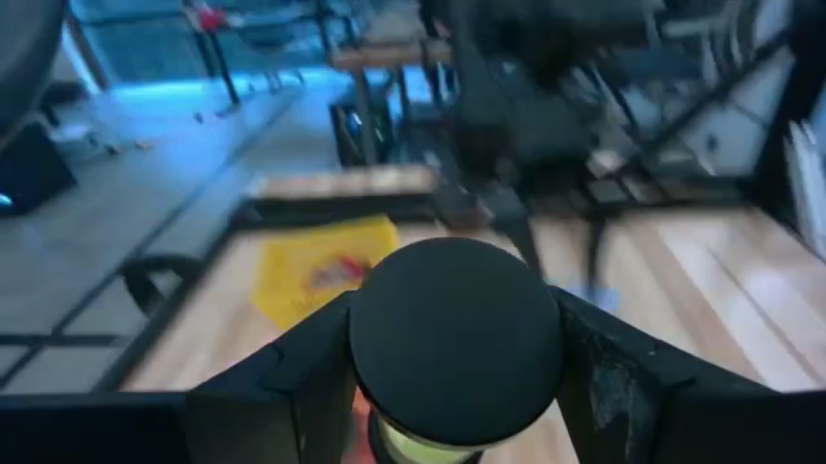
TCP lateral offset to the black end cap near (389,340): left by 1.5 cm
